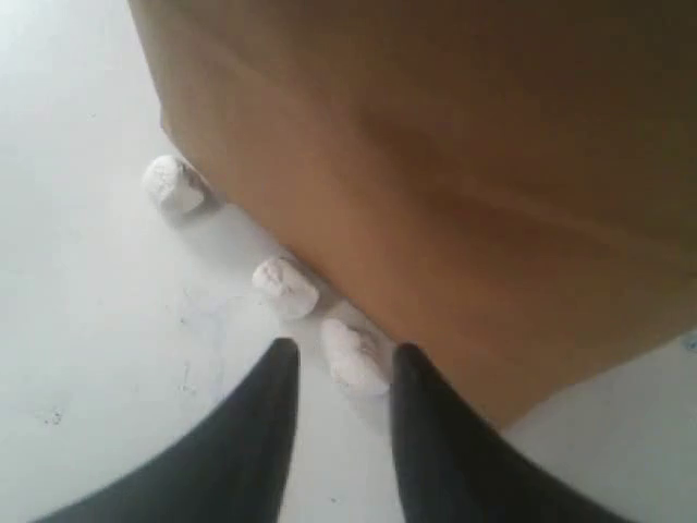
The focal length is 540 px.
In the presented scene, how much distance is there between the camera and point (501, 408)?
186 mm

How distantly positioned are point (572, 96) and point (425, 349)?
0.12 meters

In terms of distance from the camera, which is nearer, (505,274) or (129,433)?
(505,274)

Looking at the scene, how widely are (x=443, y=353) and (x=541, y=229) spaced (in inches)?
3.15

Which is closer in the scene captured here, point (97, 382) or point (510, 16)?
point (510, 16)

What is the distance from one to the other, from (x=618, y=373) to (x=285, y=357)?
176mm

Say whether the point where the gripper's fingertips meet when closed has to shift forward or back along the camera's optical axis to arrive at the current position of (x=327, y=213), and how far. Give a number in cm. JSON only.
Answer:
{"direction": "forward", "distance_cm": 3.0}

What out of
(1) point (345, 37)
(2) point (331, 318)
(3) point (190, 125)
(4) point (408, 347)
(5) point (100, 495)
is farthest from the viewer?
(2) point (331, 318)

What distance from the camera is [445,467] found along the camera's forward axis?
7.2 cm

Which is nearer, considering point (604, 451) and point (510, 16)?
point (510, 16)

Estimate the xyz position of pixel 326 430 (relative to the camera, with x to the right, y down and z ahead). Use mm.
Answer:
(-8, 74, 206)

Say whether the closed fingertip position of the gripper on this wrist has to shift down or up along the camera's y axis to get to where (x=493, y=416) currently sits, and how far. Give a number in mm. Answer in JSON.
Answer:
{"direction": "down", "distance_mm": 33}

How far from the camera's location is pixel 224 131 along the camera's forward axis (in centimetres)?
16.2

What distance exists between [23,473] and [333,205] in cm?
15.5

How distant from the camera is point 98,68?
0.28 m

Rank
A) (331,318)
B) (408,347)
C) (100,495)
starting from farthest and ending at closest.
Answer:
(331,318), (408,347), (100,495)

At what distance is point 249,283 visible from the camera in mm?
232

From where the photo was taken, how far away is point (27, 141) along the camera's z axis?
258 mm

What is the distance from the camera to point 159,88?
0.601ft

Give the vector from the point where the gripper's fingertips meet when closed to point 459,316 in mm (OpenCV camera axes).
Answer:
(31, -11, 25)

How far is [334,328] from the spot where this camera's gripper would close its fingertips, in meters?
0.09

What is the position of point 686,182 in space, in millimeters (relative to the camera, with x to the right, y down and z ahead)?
(53, -9, 84)

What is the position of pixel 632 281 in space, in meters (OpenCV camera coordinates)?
(0.057, 0.009, 0.108)

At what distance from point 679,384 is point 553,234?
16.7 centimetres

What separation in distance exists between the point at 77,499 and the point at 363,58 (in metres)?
0.19

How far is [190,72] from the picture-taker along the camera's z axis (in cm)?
14.8

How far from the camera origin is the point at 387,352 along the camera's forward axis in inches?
8.64
